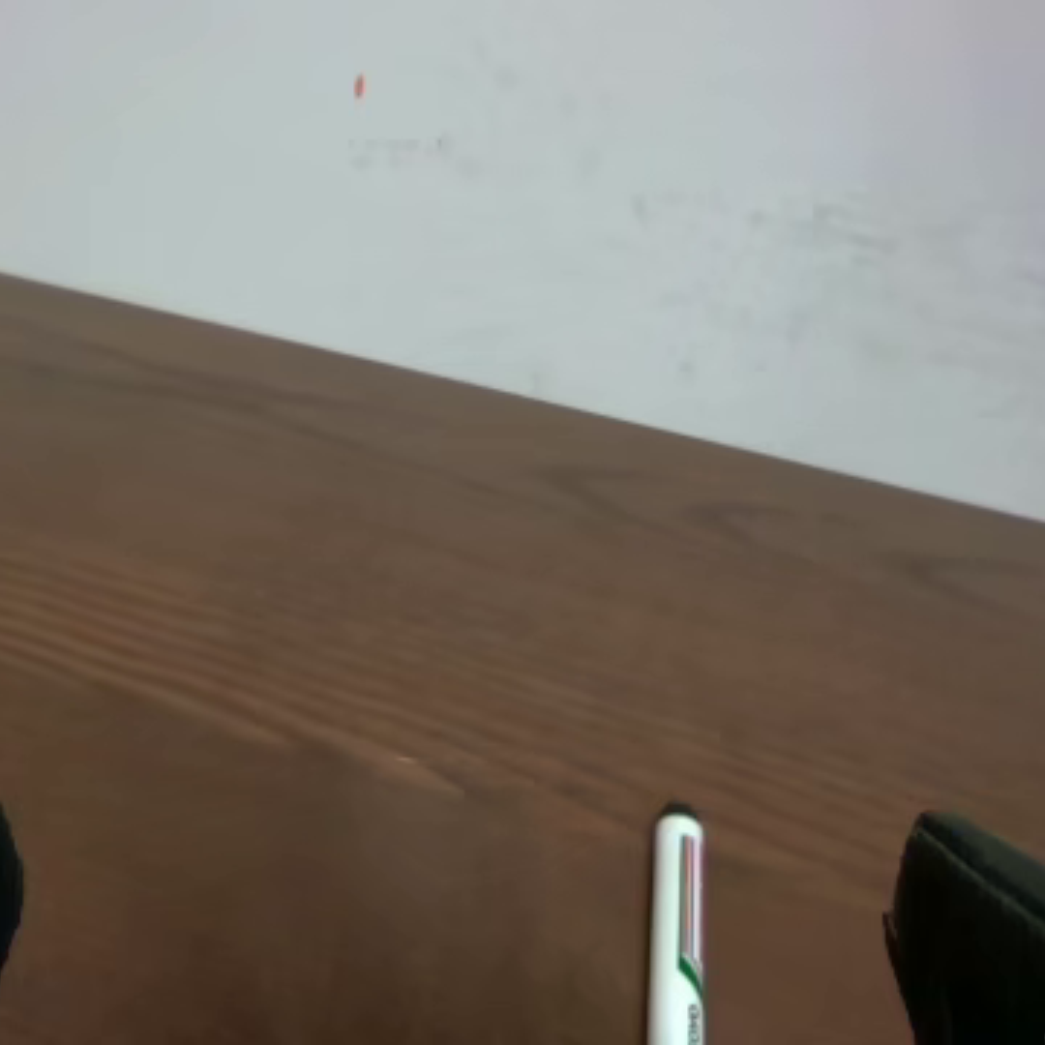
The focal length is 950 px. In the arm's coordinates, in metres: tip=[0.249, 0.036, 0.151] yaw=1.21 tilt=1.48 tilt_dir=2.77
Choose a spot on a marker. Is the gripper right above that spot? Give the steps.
Marker: at (677, 970)
Where the gripper would land: below the image
Offset right in the image: about 0.090 m
Offset up in the image: about 0.095 m
Image right, in the arm's axes = (cos(yaw), sin(yaw)) = (cos(1.21), sin(1.21)) = (0.353, 0.936)
Image up, in the arm's axes = (-sin(yaw), cos(yaw)) = (-0.936, 0.353)
Move = offset right * image right + offset up * image up = 0.090 * (0.353, 0.936) + 0.095 * (-0.936, 0.353) = (-0.057, 0.118) m
Goal = tip + move = (0.249, 0.036) + (-0.057, 0.118) = (0.192, 0.154) m
Length of the move = sqrt((-0.057)^2 + 0.118^2) = 0.131 m
Lined up (within 0.02 m)? 0.131 >= 0.02, so no
